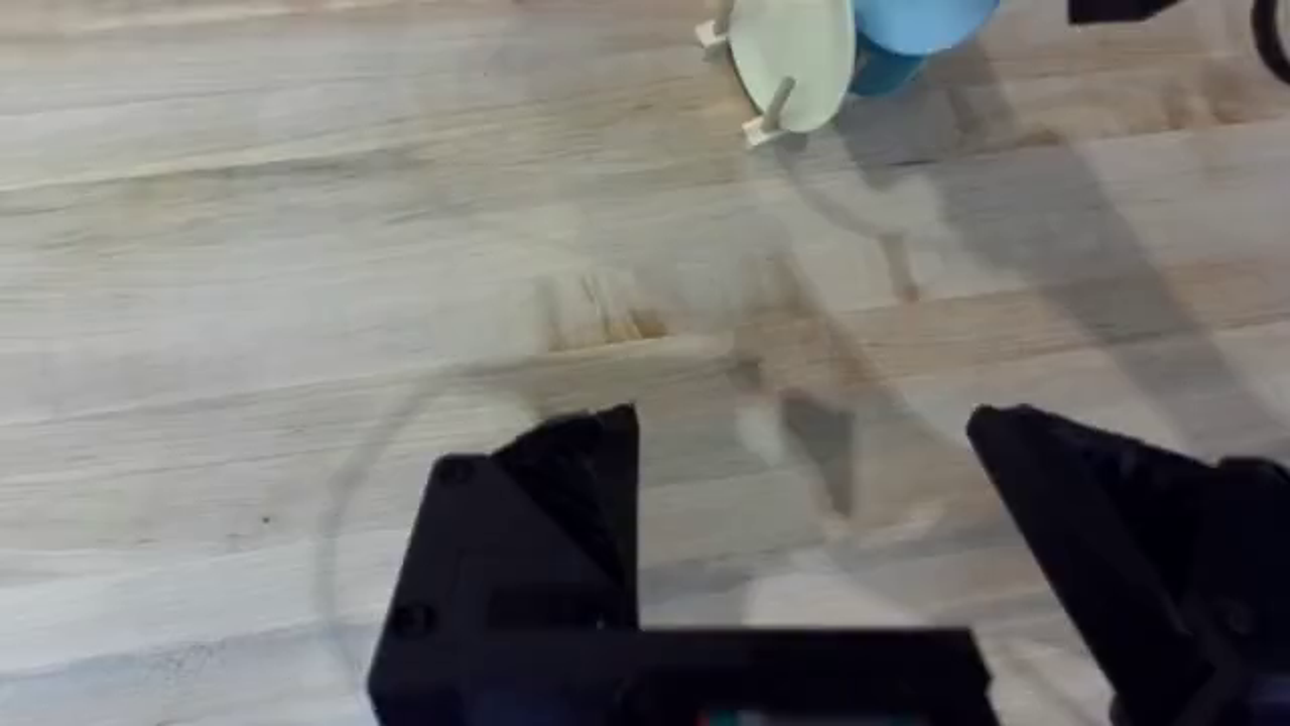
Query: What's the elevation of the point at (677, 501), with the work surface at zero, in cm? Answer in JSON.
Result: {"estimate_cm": 0.0}
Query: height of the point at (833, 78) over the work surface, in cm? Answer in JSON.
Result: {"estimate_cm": 8.3}
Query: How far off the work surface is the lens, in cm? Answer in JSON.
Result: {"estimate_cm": 45.1}
